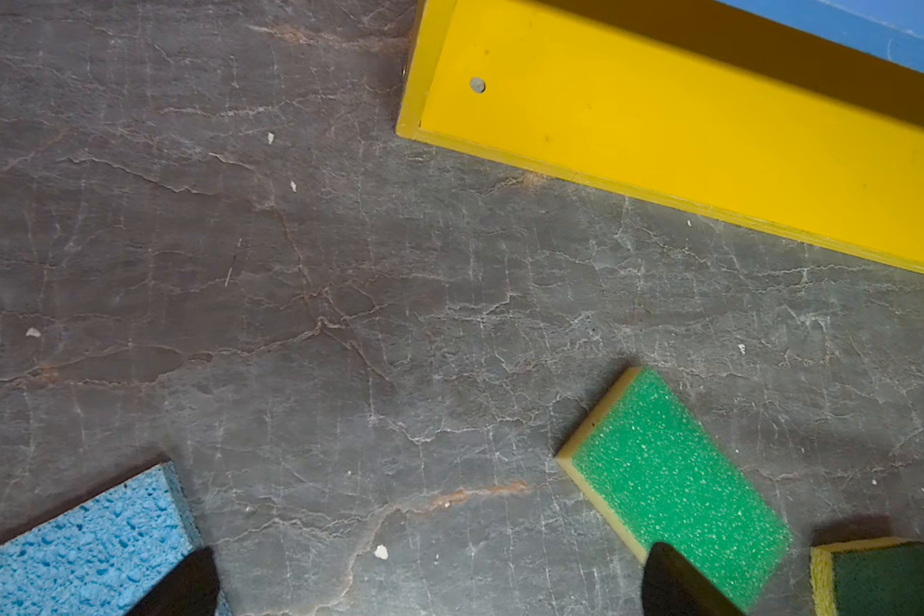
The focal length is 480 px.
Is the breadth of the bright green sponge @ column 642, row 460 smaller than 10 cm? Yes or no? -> Yes.
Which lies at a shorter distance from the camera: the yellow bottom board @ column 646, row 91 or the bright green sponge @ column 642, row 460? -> The bright green sponge.
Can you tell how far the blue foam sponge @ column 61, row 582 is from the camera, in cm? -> Approximately 19.4 cm.
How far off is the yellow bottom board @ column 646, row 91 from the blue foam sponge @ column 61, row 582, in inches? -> Approximately 15.3 in.
